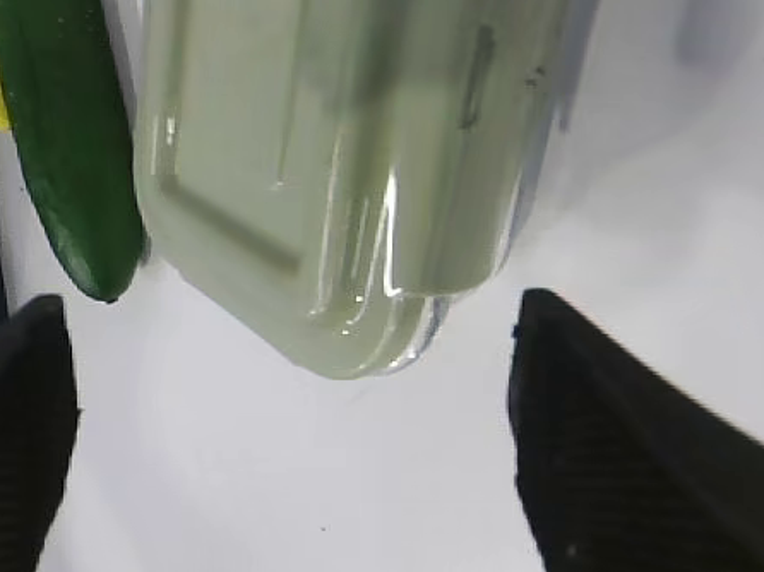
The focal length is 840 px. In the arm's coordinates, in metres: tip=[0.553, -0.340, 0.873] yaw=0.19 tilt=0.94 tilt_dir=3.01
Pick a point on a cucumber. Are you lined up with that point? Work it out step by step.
Cucumber: at (55, 107)
Going straight down, the gripper lands at: (636, 243)
Offset right in the image: about -0.214 m
Offset up in the image: about 0.017 m
Image right, in the arm's axes = (cos(yaw), sin(yaw)) = (cos(0.19), sin(0.19)) = (0.982, 0.189)
Image up, in the arm's axes = (-sin(yaw), cos(yaw)) = (-0.189, 0.982)
Move = offset right * image right + offset up * image up = -0.214 * (0.982, 0.189) + 0.017 * (-0.189, 0.982) = (-0.213, -0.024) m
Goal = tip + move = (0.553, -0.340) + (-0.213, -0.024) = (0.340, -0.364) m
Distance to move = sqrt((-0.213)^2 + (-0.024)^2) = 0.214 m
Lined up (within 0.02 m)? 0.214 >= 0.02, so no
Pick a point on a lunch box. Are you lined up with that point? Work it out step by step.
Lunch box: at (343, 67)
Going straight down, the gripper lands at: (636, 243)
Offset right in the image: about -0.026 m
Offset up in the image: about 0.039 m
Image right, in the arm's axes = (cos(yaw), sin(yaw)) = (cos(0.19), sin(0.19)) = (0.982, 0.189)
Image up, in the arm's axes = (-sin(yaw), cos(yaw)) = (-0.189, 0.982)
Move = offset right * image right + offset up * image up = -0.026 * (0.982, 0.189) + 0.039 * (-0.189, 0.982) = (-0.033, 0.033) m
Goal = tip + move = (0.553, -0.340) + (-0.033, 0.033) = (0.520, -0.307) m
Distance to move = sqrt((-0.033)^2 + 0.033^2) = 0.047 m
Lined up (within 0.02 m)? 0.047 >= 0.02, so no
